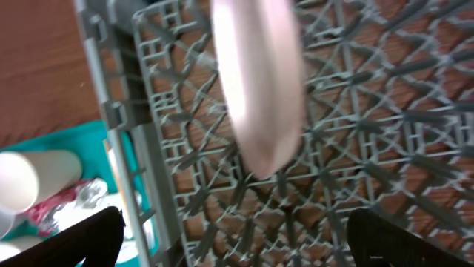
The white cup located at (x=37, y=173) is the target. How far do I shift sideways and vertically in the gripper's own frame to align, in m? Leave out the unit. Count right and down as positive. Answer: [-0.241, 0.093]
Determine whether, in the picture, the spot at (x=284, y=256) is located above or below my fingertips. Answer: below
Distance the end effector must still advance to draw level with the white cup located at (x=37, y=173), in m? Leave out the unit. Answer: 0.168
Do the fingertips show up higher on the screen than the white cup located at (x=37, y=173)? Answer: no
